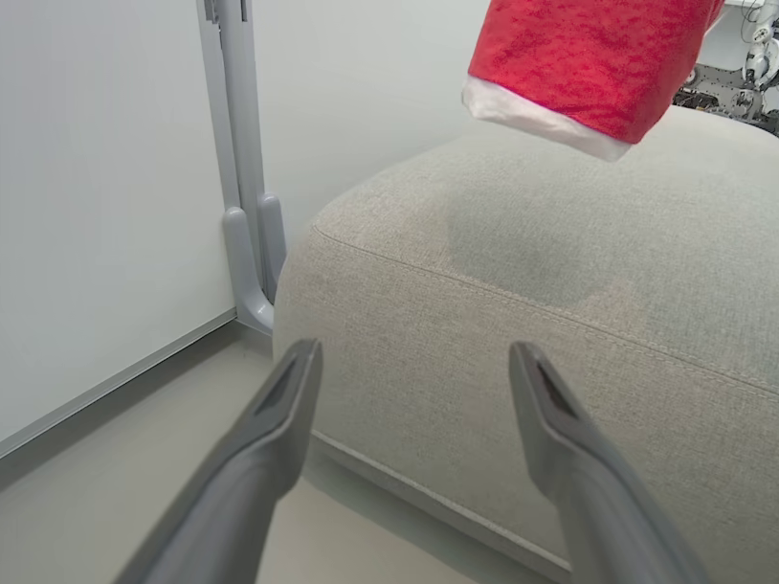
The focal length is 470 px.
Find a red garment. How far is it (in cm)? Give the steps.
Location: (594, 56)
Edges: (469, 71), (690, 71)
Size in pixels = 690 − 469 = 221 px
Real size ≈ 12.7 cm
Distance = focal length × real size / size in pixels = 470 × 12.7 / 221 = 27.0 cm
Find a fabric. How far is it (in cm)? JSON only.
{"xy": [701, 309], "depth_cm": 33.0}
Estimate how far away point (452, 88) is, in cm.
110.8
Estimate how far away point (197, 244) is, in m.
0.646
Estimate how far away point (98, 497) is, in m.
0.543
